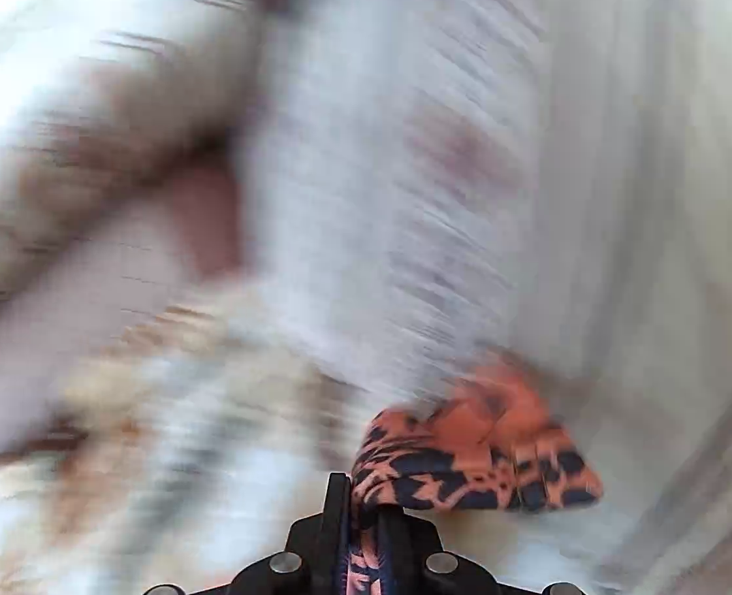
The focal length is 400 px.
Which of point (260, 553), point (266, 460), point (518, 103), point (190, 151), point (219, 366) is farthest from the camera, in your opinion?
point (190, 151)

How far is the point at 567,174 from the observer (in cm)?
15.3

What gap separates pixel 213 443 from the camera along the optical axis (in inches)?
10.62

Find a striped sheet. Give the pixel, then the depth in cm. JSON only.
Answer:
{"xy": [645, 211], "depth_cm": 12.7}

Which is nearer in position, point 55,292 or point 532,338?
point 532,338

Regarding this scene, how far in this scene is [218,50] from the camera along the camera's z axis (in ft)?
1.042

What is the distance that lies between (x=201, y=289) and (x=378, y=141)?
0.804ft

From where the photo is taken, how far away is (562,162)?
15.3cm

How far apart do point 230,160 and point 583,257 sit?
42.1cm

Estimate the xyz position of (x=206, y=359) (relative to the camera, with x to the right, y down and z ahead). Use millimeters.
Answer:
(-148, 54, 350)

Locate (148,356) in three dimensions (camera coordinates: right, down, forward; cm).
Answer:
(-21.4, 5.0, 35.1)

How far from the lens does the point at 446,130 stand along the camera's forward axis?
0.197 metres

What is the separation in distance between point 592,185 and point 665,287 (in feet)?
0.164

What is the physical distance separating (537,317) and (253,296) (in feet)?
0.963

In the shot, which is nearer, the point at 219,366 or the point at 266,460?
the point at 266,460

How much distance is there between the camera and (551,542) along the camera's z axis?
0.537ft

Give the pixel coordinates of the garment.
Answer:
(482,466)

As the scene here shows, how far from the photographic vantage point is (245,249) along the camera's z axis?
0.430 m

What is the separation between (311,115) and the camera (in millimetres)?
281
